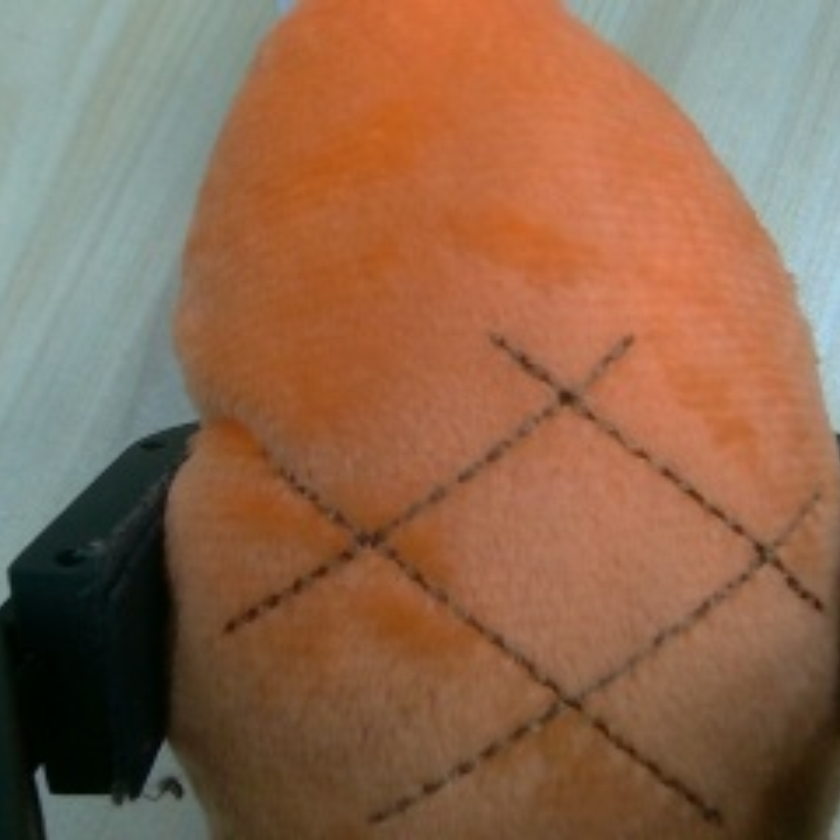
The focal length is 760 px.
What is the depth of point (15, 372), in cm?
12.9
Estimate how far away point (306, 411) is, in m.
0.066
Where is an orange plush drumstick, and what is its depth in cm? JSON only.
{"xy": [512, 509], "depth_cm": 6.2}
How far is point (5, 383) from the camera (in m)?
0.129
